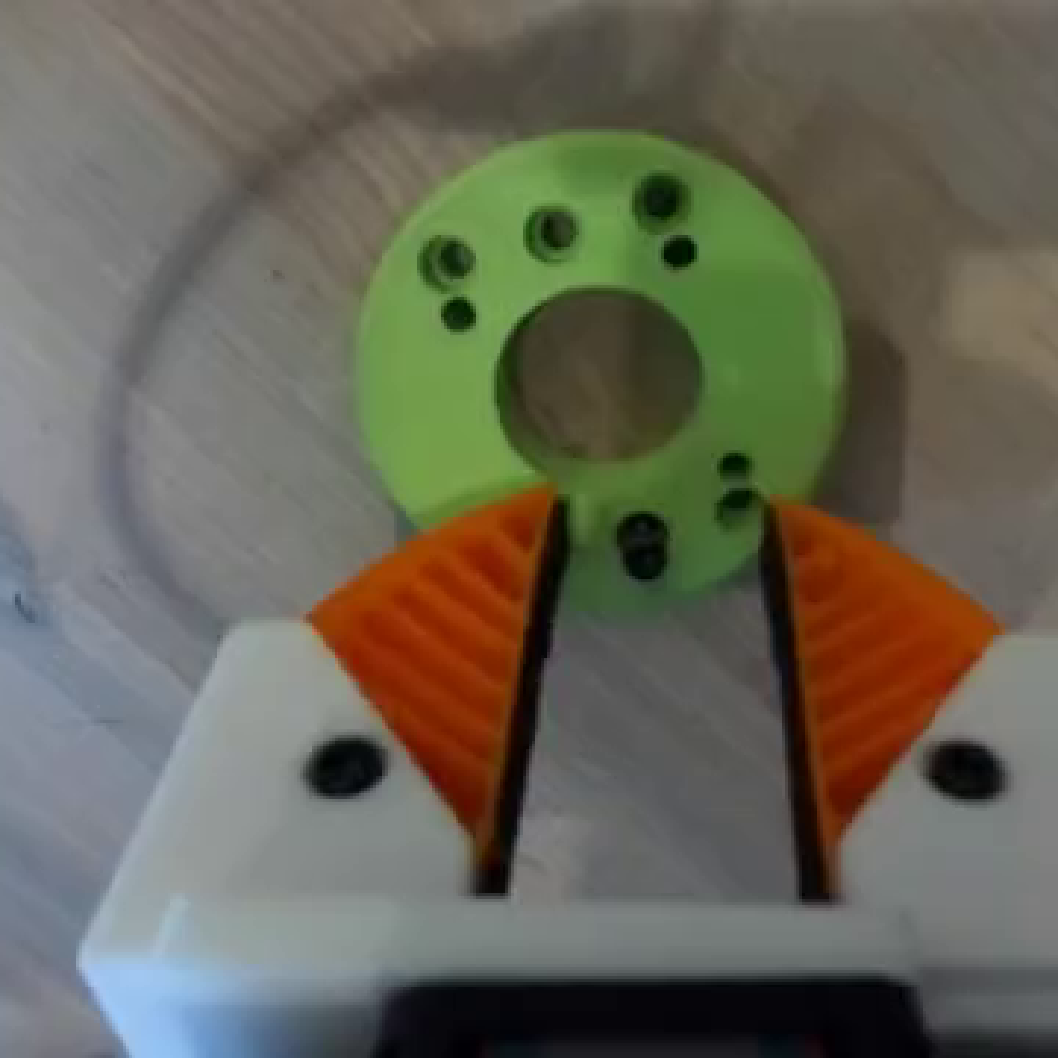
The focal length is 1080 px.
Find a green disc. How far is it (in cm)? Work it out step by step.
Location: (680, 236)
Opposite edges: (388, 248), (819, 476)
Apparent span = √((819 - 388)² + (476 - 248)²) = 488 px
True span ≈ 8.9 cm
Distance from the camera = focal length · true span / apparent span = 1080 · 8.9 / 488 = 19.7 cm
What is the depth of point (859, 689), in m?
0.162
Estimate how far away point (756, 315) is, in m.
0.202
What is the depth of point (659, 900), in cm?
25.3
